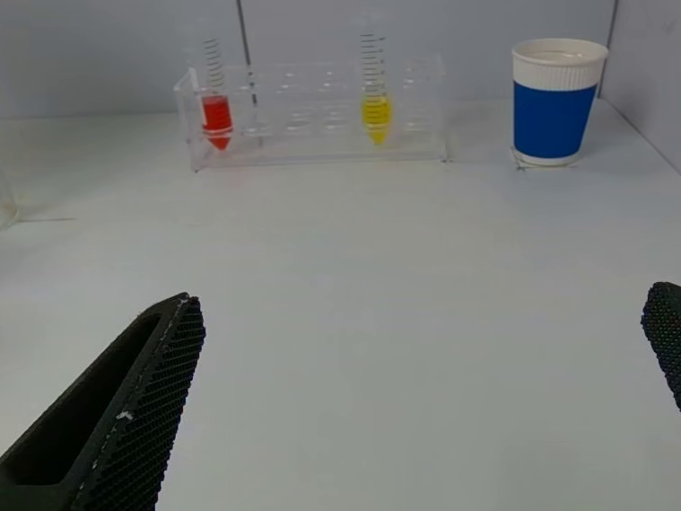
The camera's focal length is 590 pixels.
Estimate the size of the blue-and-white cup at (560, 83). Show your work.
Actual span ≈ 11.0 cm
Endpoints: (560, 39), (560, 164)
Span in pixels = 164 − 39 = 125 px
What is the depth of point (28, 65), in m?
0.65
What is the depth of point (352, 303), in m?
0.37
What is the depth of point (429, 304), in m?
0.36
